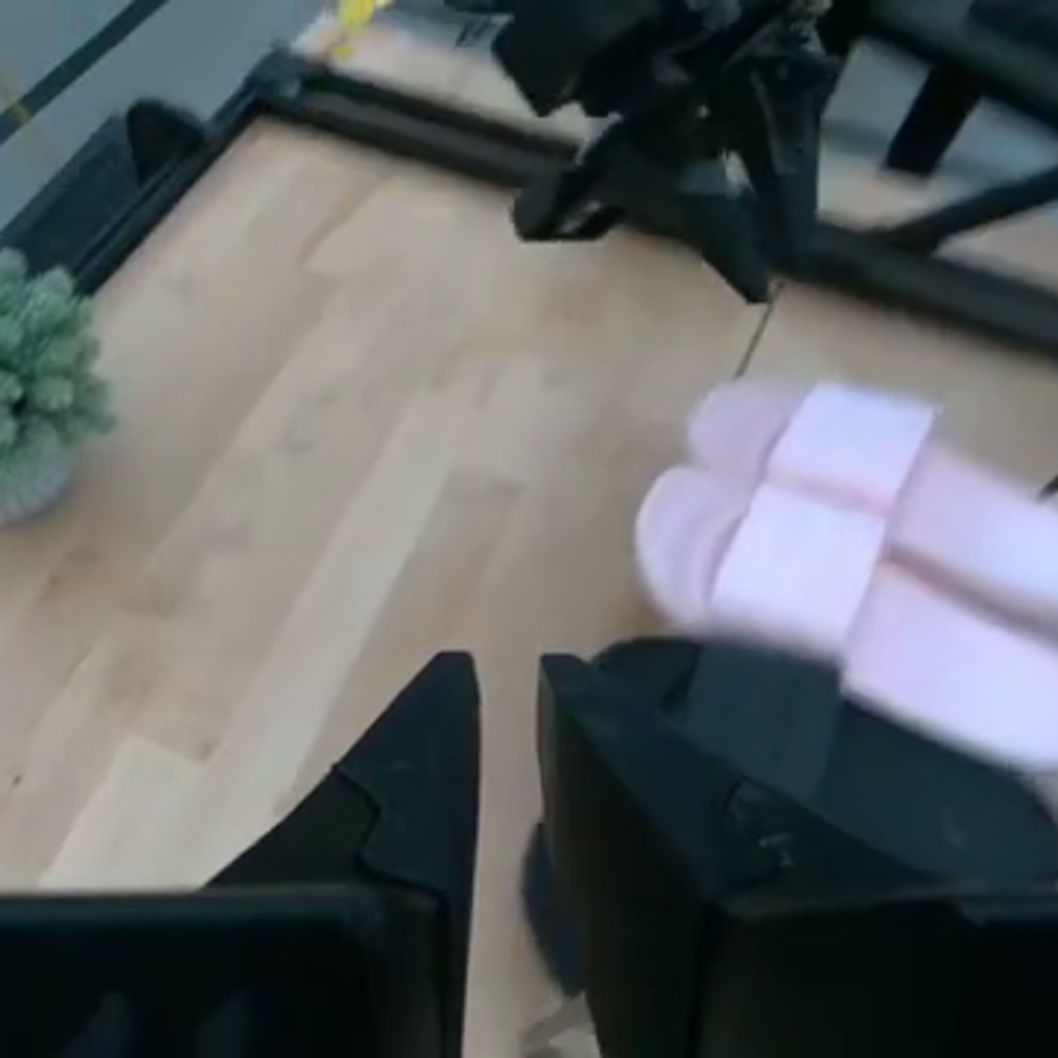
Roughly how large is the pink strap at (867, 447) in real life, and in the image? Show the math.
Actual size ≈ 7.1 cm
Edge pixels: (790, 423), (916, 463)
Size in the image = √((916 - 790)² + (463 - 423)²) = 132 px
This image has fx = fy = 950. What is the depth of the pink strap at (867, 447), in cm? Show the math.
Distance = focal length × actual size / size in the image = 950 × 7.1 / 132 = 51.1 cm
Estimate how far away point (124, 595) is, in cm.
56.5
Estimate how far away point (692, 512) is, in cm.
54.1
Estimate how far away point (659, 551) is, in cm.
53.0
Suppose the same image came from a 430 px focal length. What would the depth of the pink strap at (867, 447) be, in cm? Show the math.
Distance = focal length × actual size / size in the image = 430 × 7.1 / 132 = 23.1 cm
